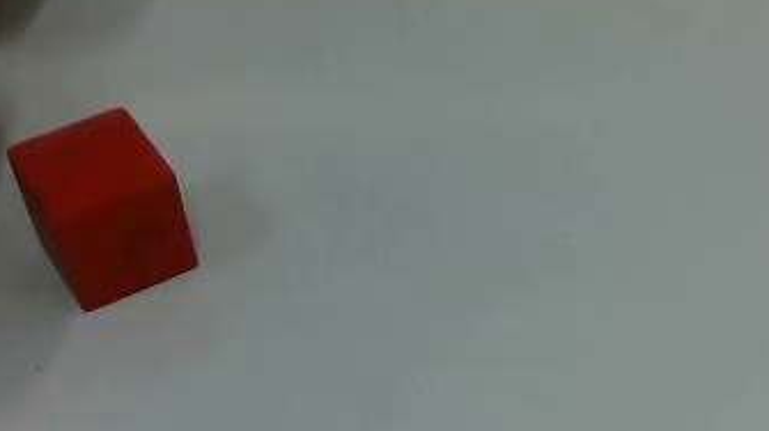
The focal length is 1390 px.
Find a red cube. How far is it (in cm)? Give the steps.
Pixel: (102, 193)
Edge pixels: (74, 124), (140, 290)
Apparent size = √((140 − 74)² + (290 − 124)²) = 179 px
Actual size ≈ 6.7 cm
Depth = focal length × actual size / apparent size = 1390 × 6.7 / 179 = 52.0 cm
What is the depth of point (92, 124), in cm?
54.0
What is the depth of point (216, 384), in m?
0.52
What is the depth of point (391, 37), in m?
0.66
